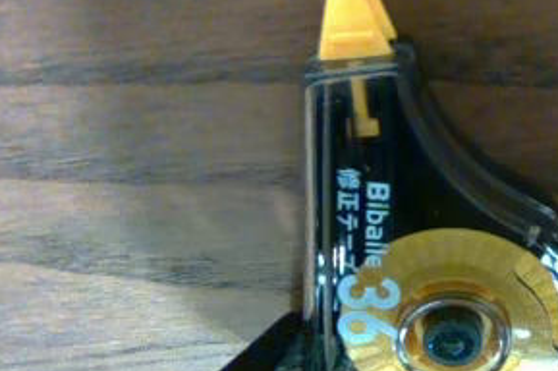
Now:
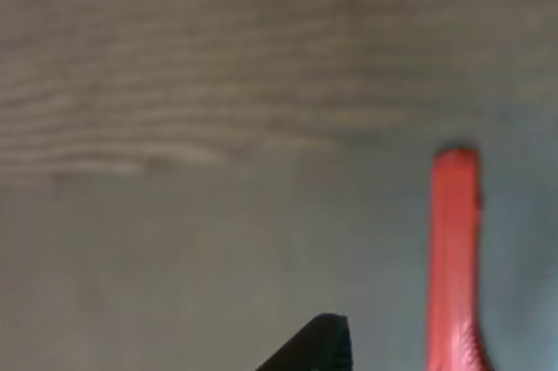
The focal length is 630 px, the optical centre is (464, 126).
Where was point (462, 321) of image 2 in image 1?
out of view
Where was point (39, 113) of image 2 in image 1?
out of view
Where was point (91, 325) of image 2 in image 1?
out of view
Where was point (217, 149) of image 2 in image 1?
out of view
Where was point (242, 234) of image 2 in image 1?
out of view
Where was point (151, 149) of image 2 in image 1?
out of view
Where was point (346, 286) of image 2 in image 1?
out of view
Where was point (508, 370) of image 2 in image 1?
out of view
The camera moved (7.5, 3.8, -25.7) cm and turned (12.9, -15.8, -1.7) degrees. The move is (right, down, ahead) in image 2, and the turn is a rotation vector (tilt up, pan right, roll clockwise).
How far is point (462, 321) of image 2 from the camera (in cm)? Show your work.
In image 1: out of view, so can't triangulate
Depth by eye ≈ 33.4 cm
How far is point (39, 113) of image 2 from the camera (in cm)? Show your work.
In image 1: out of view, so can't triangulate
Depth by eye ≈ 40.1 cm
